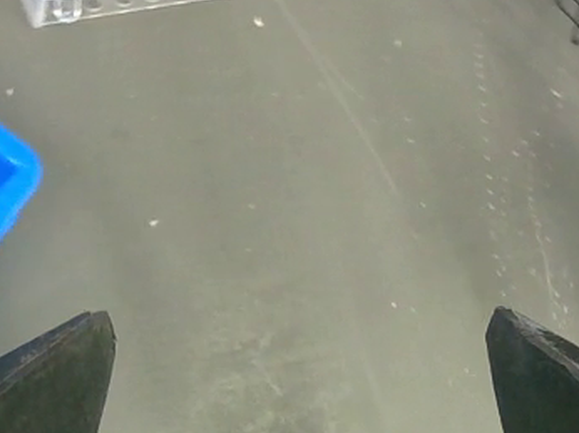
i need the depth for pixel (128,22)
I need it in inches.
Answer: 16.0 inches or so.
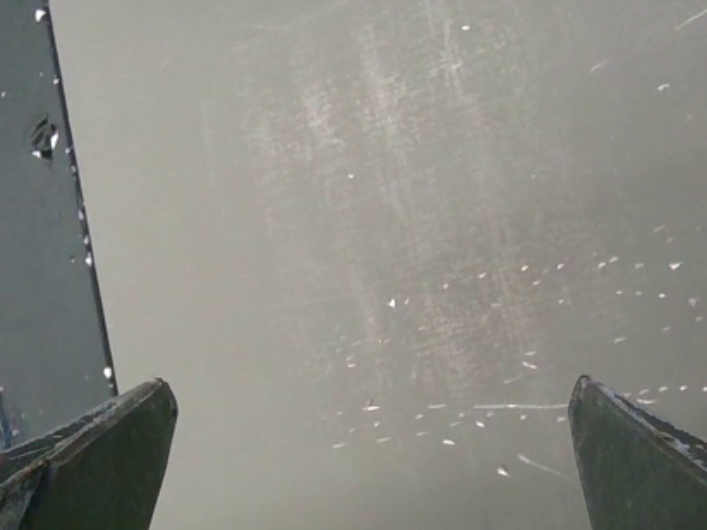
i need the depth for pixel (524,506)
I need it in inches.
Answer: 9.1 inches or so.
